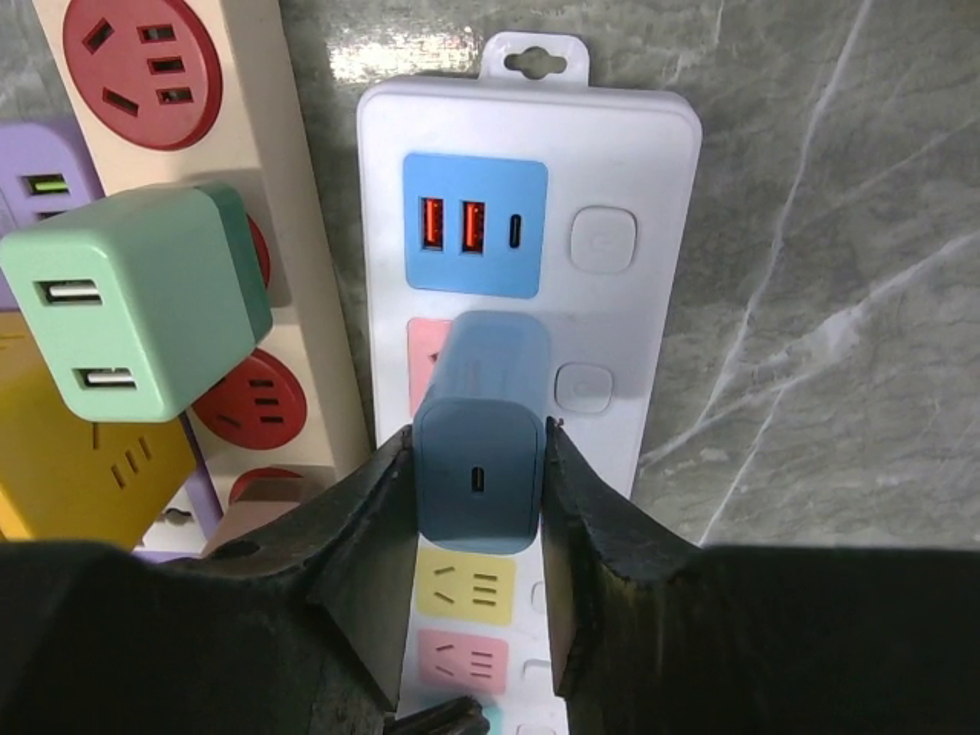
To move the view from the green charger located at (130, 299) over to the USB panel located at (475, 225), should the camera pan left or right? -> right
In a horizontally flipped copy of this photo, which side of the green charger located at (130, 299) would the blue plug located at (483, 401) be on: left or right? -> left
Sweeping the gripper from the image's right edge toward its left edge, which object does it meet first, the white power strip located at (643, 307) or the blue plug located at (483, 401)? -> the white power strip
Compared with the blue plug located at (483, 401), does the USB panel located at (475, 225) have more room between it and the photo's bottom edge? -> yes
